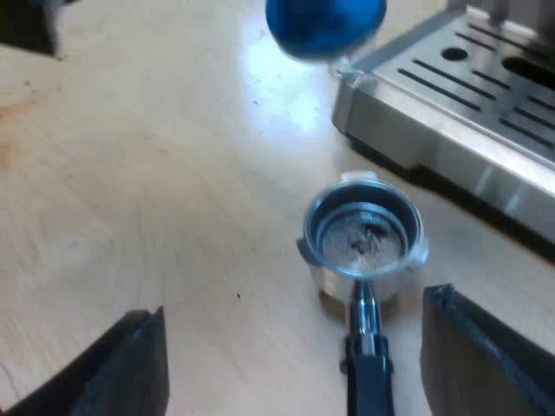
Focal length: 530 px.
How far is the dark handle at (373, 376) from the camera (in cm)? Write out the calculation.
Actual size ≈ 2.0 cm
Opposite edges: (348, 377), (390, 376)
Size in pixels = √((390 - 348)² + (377 - 376)²) = 42 px
Depth = focal length · actual size / size in pixels = 530 · 2.0 / 42 = 25.2 cm
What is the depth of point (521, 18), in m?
0.38
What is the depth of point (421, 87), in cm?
35.2
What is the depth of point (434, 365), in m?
0.11
